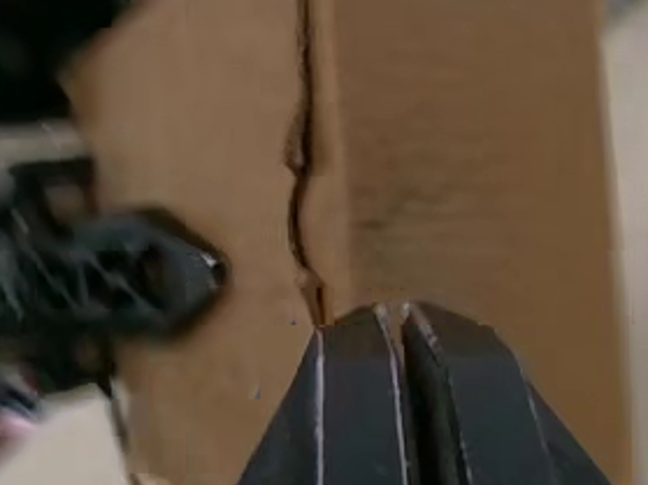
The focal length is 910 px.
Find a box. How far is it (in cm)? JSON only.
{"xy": [363, 100], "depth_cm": 13.0}
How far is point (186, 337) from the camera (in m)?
0.180
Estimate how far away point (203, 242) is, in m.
0.165
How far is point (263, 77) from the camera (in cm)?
13.9
